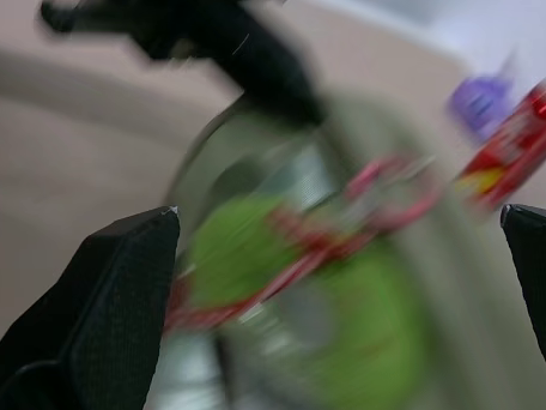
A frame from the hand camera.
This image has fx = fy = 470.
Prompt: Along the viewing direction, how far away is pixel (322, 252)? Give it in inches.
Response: Around 5.8 in.

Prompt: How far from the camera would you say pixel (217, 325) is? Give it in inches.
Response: 6.1 in.

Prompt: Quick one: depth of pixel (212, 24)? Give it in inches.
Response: I'd say 7.2 in.

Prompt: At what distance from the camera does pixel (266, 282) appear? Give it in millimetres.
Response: Close to 149 mm.

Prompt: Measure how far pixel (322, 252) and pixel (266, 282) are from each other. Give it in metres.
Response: It's about 0.020 m.

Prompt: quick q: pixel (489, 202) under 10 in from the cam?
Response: No.

